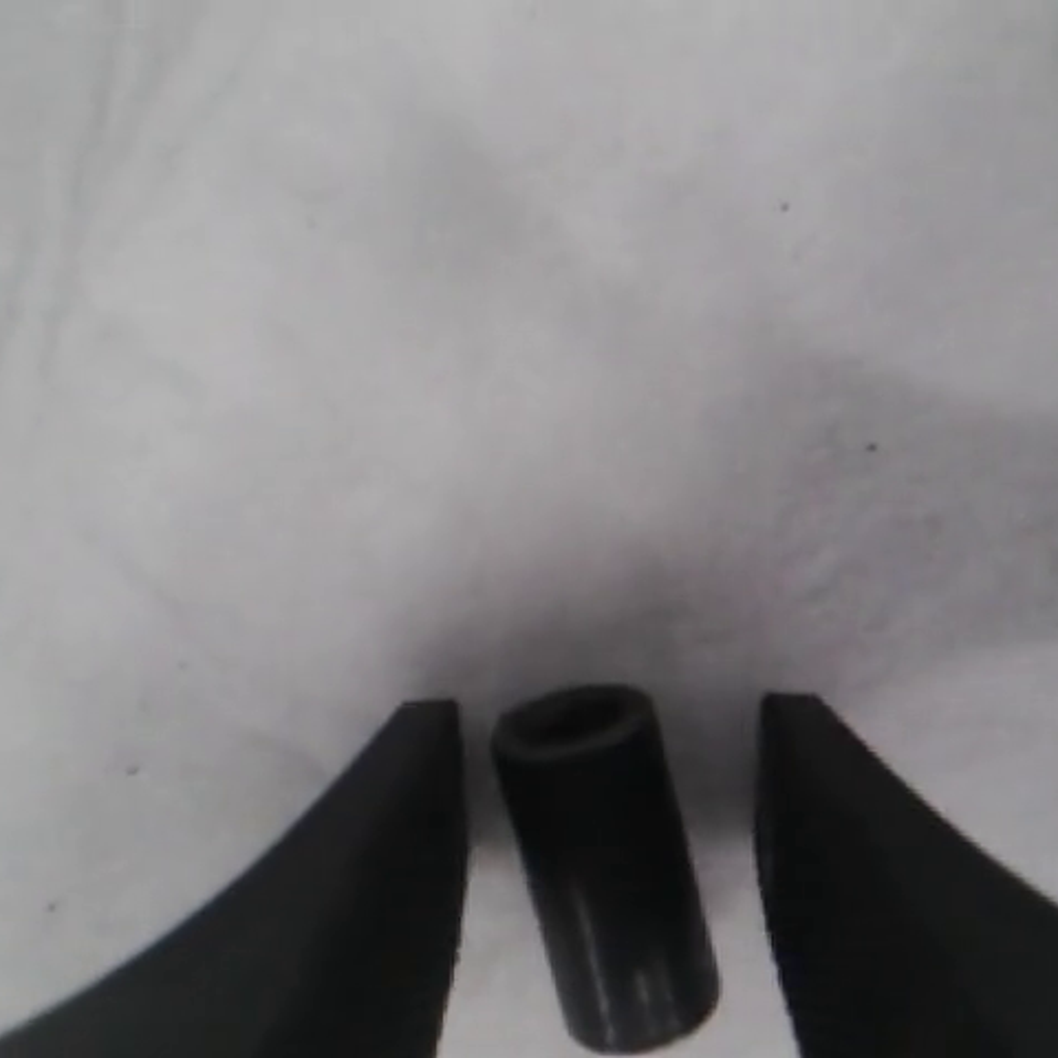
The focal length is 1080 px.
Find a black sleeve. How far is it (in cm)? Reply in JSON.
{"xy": [605, 871], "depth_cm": 10.6}
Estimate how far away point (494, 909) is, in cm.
12.6
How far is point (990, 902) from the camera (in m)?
0.077
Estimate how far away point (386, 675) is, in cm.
12.1
